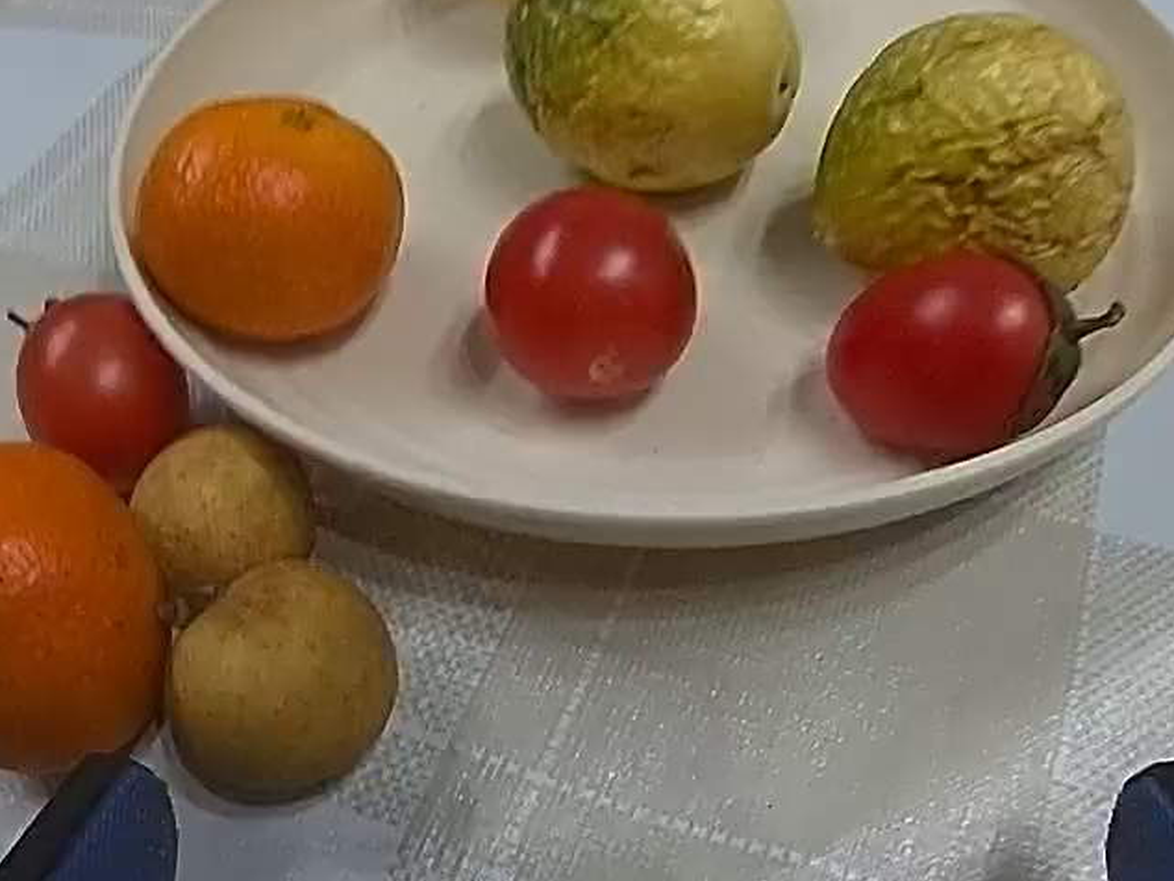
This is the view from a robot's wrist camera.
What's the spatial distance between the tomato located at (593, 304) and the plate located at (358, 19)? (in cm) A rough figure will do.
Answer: Somewhere around 13 centimetres.
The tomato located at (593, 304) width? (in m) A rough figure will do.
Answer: 0.03 metres
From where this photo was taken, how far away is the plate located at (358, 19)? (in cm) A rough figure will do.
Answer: The camera is 23 centimetres from the plate located at (358, 19).
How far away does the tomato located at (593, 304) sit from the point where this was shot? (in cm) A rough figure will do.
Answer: Looks like 15 centimetres.
